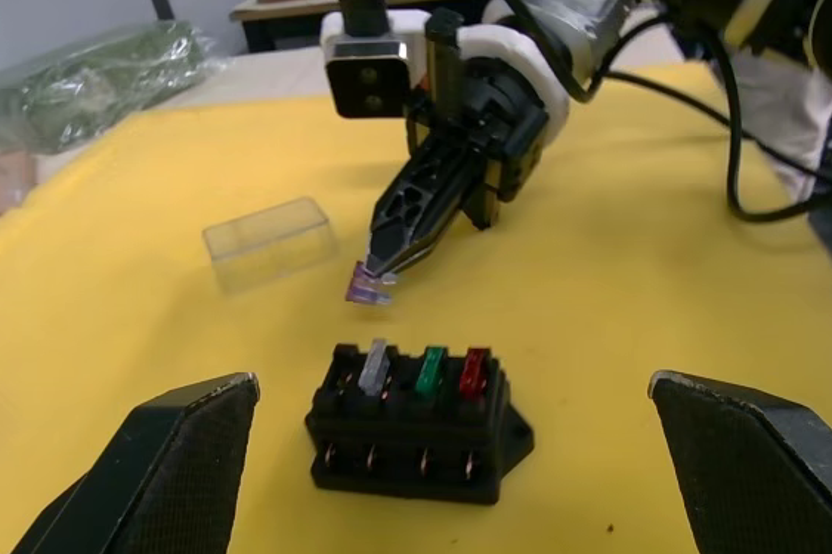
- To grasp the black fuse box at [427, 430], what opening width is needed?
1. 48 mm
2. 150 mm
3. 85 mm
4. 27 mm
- 1. 48 mm
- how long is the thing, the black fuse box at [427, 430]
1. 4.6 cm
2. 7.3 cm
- 2. 7.3 cm
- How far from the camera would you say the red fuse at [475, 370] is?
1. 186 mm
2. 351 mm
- 1. 186 mm
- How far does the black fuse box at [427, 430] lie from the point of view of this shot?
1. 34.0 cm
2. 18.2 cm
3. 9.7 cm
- 2. 18.2 cm
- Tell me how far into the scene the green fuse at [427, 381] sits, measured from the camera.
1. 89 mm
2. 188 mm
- 2. 188 mm
